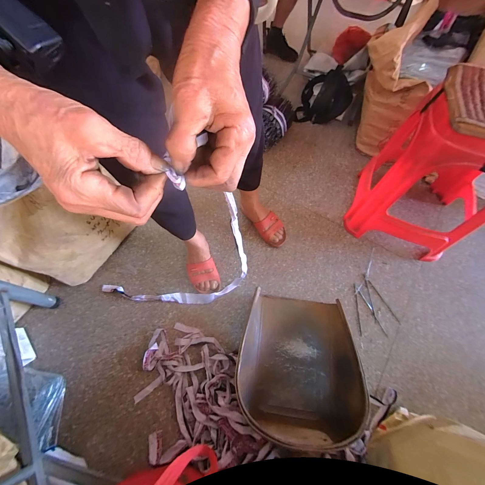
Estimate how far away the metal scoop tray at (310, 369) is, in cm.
66.1
